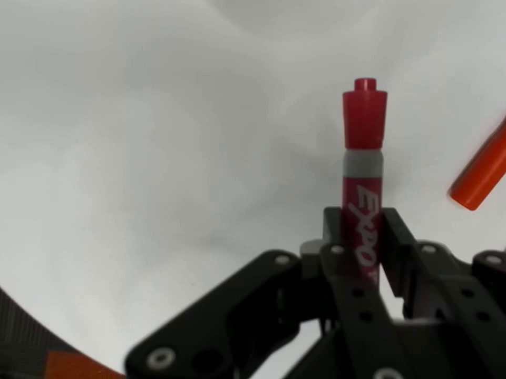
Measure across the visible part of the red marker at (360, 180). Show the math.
Physical size: about 1.6 cm
Edge pixels: (343, 180), (382, 182)
Size in the image = sqrt((382 - 343)^2 + (182 - 180)^2) = 39 px
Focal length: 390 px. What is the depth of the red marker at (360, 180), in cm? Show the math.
Depth = focal length * physical size / size in the image = 390 * 1.6 / 39 = 16.0 cm
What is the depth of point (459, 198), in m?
0.297
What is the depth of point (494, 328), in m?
0.084
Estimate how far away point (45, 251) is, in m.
0.283
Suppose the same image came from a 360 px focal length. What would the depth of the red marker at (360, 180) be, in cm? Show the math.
Depth = focal length * physical size / size in the image = 360 * 1.6 / 39 = 14.8 cm
